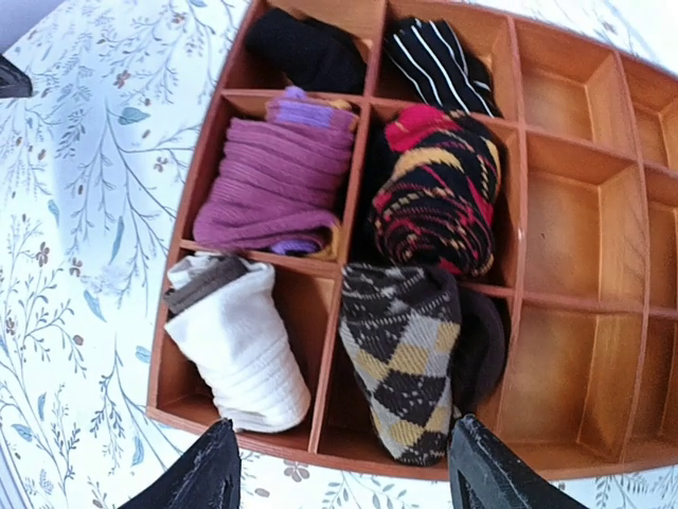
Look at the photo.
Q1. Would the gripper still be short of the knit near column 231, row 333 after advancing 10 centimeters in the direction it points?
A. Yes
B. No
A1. B. No

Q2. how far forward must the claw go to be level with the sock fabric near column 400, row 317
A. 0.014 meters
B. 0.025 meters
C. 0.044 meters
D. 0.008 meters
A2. C. 0.044 meters

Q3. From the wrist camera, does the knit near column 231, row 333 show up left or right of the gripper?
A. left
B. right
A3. A. left

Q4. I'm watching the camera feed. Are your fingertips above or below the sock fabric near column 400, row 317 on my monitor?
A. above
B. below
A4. B. below

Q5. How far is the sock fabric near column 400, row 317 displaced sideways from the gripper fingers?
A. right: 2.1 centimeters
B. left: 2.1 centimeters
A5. A. right: 2.1 centimeters

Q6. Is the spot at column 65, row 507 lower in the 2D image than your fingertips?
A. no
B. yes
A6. B. yes

